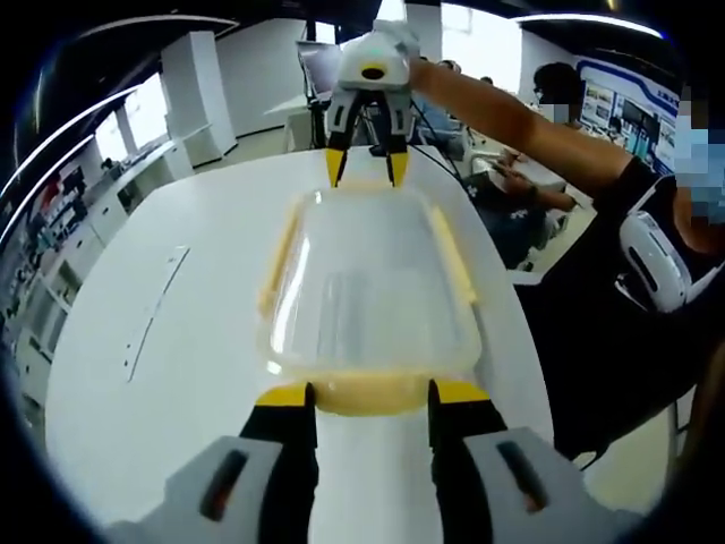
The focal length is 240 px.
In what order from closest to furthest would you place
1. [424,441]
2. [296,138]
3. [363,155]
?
[424,441] → [363,155] → [296,138]

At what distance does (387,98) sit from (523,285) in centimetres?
50.5

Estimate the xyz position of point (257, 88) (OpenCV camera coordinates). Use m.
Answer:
(-2.127, -3.482, 3.237)

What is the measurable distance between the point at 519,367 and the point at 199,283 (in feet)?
1.541

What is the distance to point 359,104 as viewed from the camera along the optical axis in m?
0.236

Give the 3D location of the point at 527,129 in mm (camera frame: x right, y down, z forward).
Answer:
(246, -217, 261)

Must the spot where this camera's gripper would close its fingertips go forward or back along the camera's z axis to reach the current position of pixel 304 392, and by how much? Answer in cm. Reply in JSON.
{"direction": "back", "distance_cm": 2.9}

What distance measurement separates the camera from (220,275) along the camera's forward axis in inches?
13.13

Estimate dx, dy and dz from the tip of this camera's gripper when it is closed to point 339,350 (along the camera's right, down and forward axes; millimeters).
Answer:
(-25, 24, 88)

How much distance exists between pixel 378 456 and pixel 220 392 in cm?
18.7

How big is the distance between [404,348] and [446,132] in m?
1.596

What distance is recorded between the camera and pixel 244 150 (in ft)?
10.808

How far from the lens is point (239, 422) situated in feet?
0.623

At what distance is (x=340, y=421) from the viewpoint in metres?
0.198

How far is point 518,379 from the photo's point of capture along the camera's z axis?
20.7 cm

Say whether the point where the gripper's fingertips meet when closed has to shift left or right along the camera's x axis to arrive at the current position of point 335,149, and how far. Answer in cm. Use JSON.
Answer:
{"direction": "left", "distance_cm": 3.4}

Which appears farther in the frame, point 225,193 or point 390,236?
point 225,193

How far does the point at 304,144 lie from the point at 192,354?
2341mm

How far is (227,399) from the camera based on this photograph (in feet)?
0.677

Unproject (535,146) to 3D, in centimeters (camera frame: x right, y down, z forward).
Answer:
(26.5, -19.7, 27.4)

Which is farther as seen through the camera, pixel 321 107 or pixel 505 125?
pixel 321 107

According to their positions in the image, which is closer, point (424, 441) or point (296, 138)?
point (424, 441)

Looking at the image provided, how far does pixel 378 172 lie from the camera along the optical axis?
0.529 meters

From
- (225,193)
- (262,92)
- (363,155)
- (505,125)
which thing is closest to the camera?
(505,125)

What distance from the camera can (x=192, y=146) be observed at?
2853mm

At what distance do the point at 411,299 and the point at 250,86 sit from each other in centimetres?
514.7

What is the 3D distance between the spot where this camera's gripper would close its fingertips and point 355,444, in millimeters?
126
